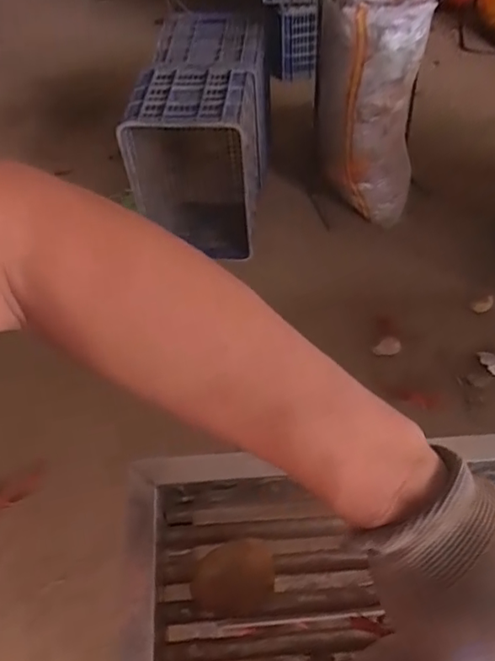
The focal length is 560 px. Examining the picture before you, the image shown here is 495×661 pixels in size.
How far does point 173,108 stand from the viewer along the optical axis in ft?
5.147

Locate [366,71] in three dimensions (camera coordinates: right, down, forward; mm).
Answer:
(337, -732, 1603)

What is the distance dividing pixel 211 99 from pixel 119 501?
110.9 cm

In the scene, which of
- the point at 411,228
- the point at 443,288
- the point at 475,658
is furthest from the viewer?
the point at 411,228

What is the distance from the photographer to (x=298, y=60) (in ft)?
8.427

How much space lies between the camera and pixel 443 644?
0.242 meters

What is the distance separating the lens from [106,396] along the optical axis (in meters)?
1.361

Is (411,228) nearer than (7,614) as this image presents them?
No

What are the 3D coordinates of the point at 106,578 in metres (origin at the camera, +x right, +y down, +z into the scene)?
(-0.327, 0.575, 1.301)

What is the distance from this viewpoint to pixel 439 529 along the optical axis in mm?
248

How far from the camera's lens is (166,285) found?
0.917 ft

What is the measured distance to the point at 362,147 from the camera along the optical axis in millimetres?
1775

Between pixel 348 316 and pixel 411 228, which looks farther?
pixel 411 228

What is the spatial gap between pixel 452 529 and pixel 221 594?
26.1 centimetres

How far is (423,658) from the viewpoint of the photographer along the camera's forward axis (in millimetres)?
246

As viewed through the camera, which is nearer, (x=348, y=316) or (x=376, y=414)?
(x=376, y=414)

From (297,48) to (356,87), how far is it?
3.451 ft

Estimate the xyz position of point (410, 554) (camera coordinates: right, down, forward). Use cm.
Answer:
(7.3, 10.0, 25.1)

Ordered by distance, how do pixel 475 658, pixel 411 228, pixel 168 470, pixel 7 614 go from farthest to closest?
pixel 411 228, pixel 7 614, pixel 168 470, pixel 475 658

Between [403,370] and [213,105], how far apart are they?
913mm

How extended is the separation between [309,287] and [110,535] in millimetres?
928

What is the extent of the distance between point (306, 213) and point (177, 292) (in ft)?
5.792

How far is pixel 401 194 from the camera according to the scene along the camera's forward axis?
190.8 cm
